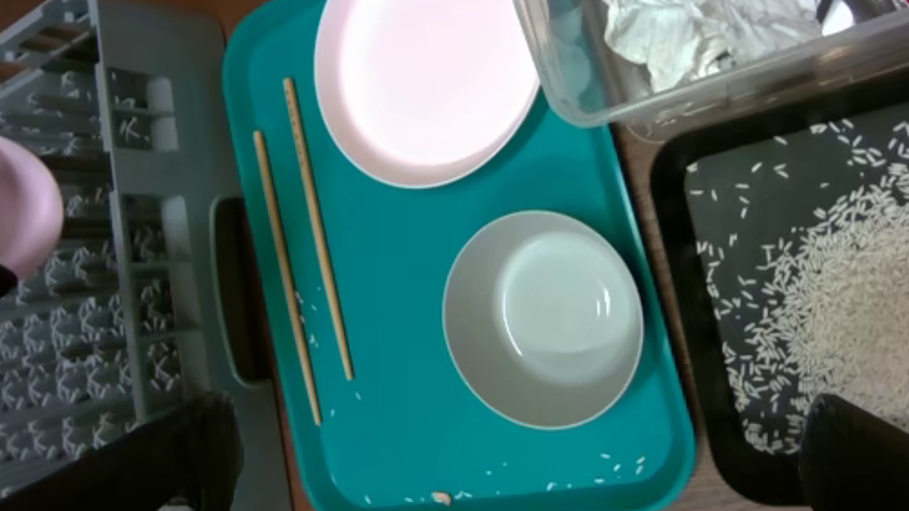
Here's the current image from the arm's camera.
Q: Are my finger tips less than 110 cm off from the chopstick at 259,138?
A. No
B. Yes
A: B
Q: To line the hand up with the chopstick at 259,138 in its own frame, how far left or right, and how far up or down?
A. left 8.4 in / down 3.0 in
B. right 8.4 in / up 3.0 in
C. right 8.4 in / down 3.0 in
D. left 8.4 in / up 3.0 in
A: A
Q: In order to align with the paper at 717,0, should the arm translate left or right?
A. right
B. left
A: A
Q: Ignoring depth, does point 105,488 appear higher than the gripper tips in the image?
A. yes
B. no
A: B
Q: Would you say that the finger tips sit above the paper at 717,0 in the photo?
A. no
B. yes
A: A
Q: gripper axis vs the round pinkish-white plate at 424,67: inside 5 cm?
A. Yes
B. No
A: B
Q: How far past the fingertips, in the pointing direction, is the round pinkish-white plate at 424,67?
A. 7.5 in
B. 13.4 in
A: B
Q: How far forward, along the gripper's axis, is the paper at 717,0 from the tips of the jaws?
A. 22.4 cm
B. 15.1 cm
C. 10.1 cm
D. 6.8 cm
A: A
